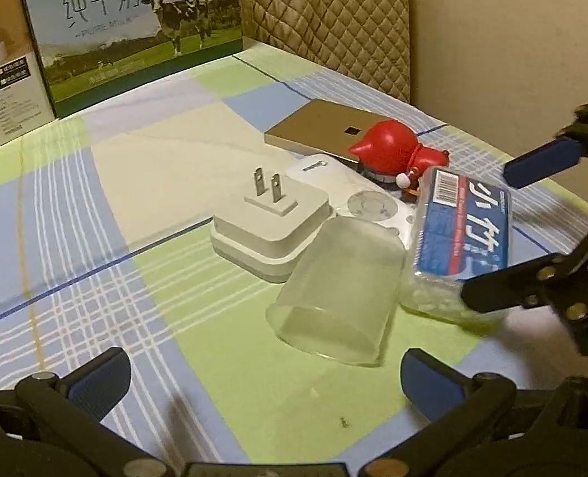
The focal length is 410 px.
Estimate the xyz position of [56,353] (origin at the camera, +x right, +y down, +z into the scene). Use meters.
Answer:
(-0.129, 0.063, 0.194)

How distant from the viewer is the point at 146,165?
32.7 centimetres

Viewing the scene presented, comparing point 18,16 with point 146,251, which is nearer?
point 146,251

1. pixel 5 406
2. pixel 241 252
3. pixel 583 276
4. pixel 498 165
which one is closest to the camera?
pixel 5 406

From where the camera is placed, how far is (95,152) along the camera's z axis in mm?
350

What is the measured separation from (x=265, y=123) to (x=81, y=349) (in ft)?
0.840

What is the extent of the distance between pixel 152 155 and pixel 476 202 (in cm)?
25.9

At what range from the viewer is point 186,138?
1.176 ft

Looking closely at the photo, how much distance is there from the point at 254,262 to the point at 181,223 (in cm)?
7.1

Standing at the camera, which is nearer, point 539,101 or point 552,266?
point 552,266

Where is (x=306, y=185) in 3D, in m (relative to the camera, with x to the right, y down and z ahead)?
(0.008, -0.032, 0.253)

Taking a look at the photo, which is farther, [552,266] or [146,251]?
[146,251]

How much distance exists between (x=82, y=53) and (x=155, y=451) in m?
0.427

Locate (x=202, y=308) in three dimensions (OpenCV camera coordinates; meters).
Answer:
(-0.049, 0.038, 0.218)

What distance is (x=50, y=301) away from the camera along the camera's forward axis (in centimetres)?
22.1

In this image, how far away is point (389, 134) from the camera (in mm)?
277

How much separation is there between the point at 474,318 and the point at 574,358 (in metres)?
0.065

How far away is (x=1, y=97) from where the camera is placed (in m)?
0.358

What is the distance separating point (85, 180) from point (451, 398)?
1.047ft

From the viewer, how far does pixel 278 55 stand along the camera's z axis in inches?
20.57

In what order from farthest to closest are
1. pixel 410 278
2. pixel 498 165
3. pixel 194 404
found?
pixel 498 165 > pixel 410 278 > pixel 194 404

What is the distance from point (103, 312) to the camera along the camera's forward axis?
216 mm

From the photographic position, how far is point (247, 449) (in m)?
0.159
